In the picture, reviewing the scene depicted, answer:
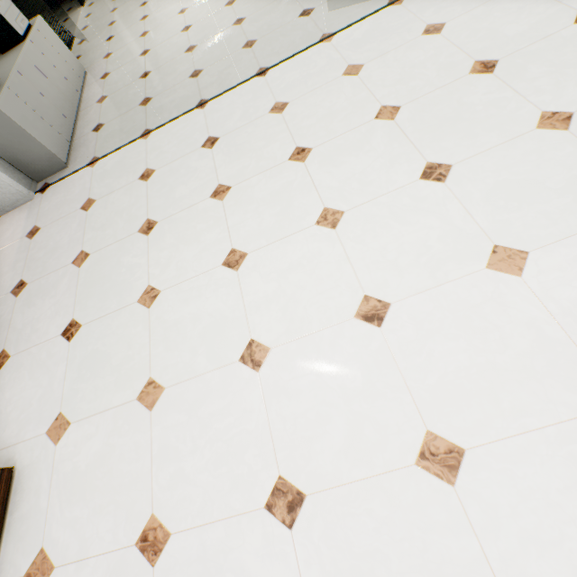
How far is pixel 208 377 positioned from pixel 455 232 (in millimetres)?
1729

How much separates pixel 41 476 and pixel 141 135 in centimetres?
338

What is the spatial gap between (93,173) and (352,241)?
324 cm

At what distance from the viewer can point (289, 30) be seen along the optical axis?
11.0 ft

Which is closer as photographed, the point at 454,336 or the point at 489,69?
the point at 454,336

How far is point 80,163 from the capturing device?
3572 millimetres

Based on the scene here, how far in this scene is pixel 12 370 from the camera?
93.4 inches

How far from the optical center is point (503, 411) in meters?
1.28

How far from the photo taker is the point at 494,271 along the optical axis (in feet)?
5.05

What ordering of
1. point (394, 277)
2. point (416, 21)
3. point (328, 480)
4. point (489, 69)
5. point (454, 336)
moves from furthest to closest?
point (416, 21) → point (489, 69) → point (394, 277) → point (454, 336) → point (328, 480)

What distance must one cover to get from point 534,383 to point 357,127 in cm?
208

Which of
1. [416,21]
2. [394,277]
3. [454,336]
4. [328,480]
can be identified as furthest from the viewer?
[416,21]

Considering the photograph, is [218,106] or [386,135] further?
[218,106]

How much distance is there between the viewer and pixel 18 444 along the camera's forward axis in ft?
6.66

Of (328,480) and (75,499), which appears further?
(75,499)

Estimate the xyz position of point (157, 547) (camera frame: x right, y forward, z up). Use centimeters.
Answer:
(-67, 148, -133)

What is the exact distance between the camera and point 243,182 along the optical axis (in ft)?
8.11

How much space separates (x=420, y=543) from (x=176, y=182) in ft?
10.1

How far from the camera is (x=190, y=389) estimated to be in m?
1.80

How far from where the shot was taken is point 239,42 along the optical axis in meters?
3.63

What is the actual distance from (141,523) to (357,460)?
122cm

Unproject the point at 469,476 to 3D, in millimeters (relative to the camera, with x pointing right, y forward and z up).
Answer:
(767, 1224, -797)

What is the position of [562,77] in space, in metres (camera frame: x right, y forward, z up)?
(1.83, 1.93, 1.41)
